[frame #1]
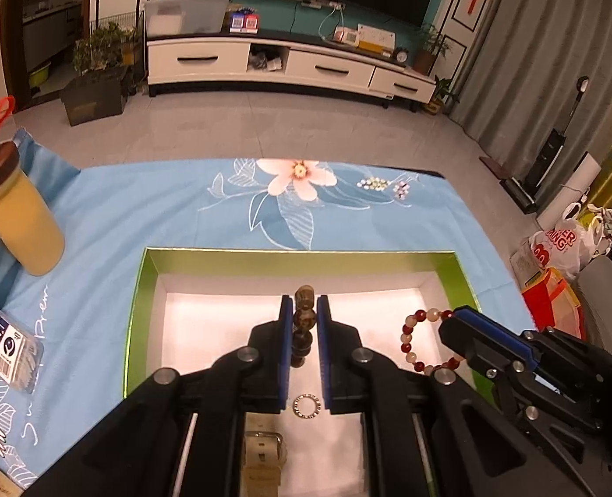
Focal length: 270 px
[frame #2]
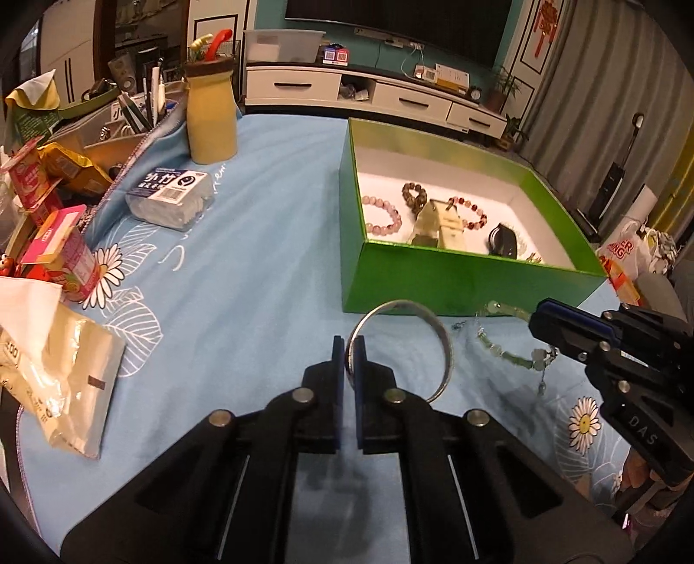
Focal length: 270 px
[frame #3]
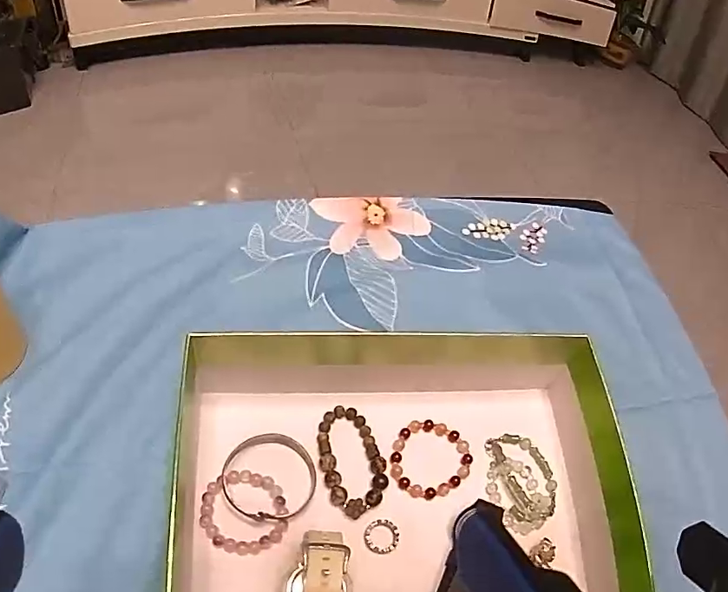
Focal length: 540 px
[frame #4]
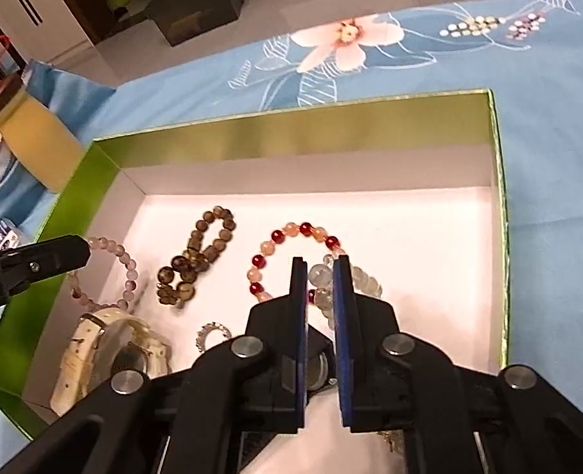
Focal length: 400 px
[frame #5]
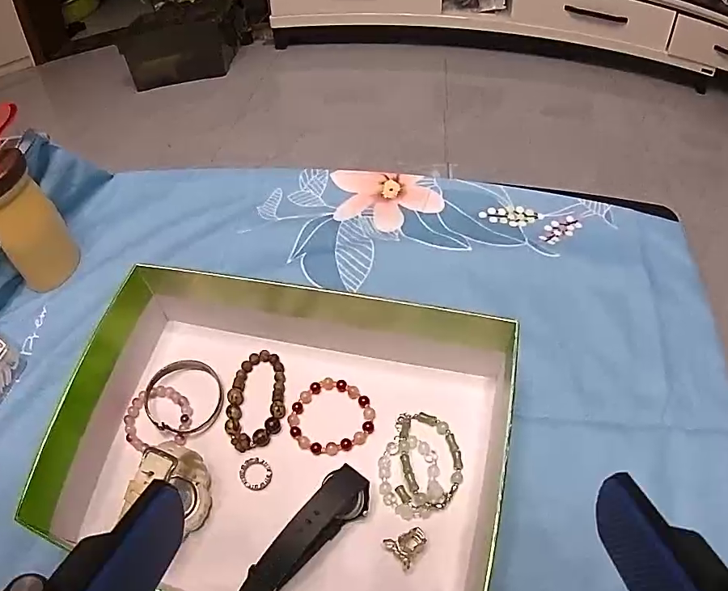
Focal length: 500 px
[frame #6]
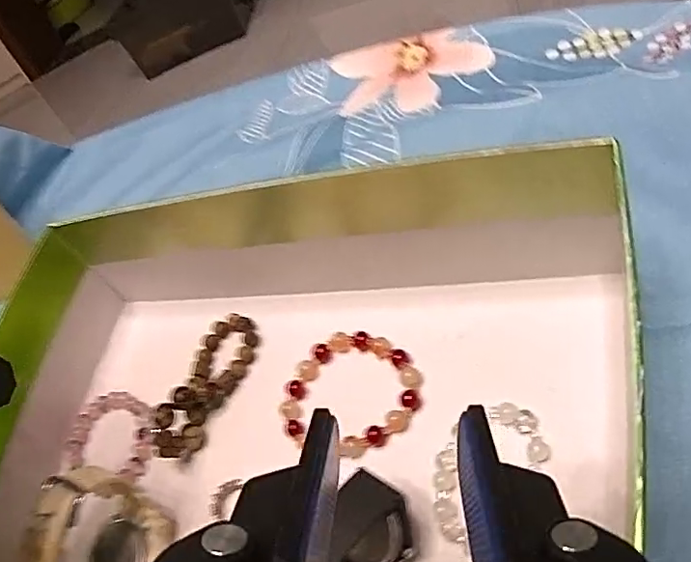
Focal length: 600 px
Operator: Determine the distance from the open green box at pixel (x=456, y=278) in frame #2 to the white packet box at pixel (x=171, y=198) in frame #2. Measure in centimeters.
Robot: 24.3
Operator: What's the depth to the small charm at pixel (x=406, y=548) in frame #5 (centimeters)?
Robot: 26.7
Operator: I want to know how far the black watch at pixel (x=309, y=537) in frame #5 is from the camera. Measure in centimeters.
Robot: 25.9
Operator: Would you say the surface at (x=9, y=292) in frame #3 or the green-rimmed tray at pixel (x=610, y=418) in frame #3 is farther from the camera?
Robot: surface at (x=9, y=292) in frame #3
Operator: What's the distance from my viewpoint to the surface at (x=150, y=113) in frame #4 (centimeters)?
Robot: 40.3
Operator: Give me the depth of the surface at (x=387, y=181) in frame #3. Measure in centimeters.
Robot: 130.2
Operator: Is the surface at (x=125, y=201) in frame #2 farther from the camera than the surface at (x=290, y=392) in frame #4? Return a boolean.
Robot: True
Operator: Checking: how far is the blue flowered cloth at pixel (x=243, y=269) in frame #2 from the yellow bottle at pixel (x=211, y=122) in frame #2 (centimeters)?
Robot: 20.9
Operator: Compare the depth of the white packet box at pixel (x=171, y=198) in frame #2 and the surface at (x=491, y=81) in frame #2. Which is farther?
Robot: surface at (x=491, y=81) in frame #2
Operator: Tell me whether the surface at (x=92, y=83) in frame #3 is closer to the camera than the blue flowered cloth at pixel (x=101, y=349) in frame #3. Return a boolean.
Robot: False
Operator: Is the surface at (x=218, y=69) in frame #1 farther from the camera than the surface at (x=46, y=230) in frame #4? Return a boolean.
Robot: True
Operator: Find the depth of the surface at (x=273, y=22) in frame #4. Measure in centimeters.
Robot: 138.0
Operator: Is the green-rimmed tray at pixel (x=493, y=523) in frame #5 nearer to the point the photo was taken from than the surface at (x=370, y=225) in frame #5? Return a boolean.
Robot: True
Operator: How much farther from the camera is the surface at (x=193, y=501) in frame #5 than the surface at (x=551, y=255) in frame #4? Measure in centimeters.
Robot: 11.8
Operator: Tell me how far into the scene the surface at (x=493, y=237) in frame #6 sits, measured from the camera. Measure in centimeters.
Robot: 22.1
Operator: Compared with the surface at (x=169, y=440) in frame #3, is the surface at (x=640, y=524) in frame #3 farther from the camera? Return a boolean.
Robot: False
